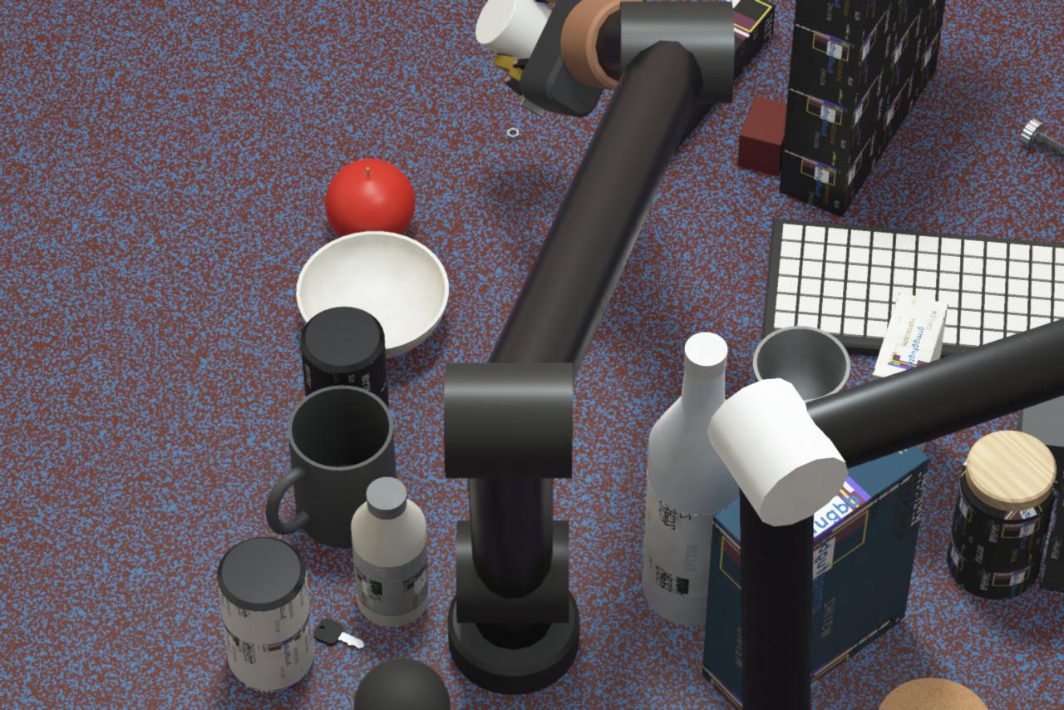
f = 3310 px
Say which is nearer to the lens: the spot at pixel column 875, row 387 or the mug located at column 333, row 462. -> the spot at pixel column 875, row 387
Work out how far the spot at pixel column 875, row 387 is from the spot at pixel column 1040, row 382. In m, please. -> 0.10 metres
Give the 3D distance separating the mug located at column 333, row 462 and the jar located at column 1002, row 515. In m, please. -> 0.54 metres
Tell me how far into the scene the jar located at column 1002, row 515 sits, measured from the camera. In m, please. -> 2.48 metres
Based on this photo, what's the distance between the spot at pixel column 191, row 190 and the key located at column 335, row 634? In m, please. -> 0.47 metres
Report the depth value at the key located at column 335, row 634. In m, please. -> 2.56 metres
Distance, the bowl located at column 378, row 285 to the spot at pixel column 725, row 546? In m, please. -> 0.51 metres
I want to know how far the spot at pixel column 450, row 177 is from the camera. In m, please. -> 2.84 metres
